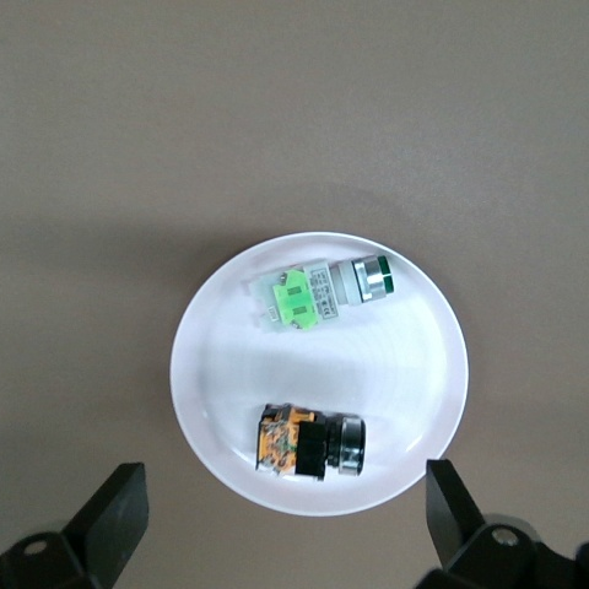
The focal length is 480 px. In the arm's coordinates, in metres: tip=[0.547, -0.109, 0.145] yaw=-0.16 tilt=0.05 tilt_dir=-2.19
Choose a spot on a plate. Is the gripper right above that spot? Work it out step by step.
Plate: pixel (385, 362)
Spot straight below the gripper: (303, 351)
Error right in the image ≈ 0.054 m
Error up in the image ≈ -0.008 m
Image right, in the arm's axes = (cos(yaw), sin(yaw)) = (cos(-0.16), sin(-0.16)) = (0.987, -0.159)
Image up, in the arm's axes = (-sin(yaw), cos(yaw)) = (0.159, 0.987)
Move = error right * image right + error up * image up = 0.054 * (0.987, -0.159) + (-0.008) * (0.159, 0.987) = (0.052, -0.016) m
New position = tip + move = (0.547, -0.109) + (0.052, -0.016) = (0.599, -0.125) m
Distance to move = sqrt(0.052^2 + (-0.016)^2) = 0.054 m
Lined up (within 0.02 m)? 0.054 >= 0.02, so no
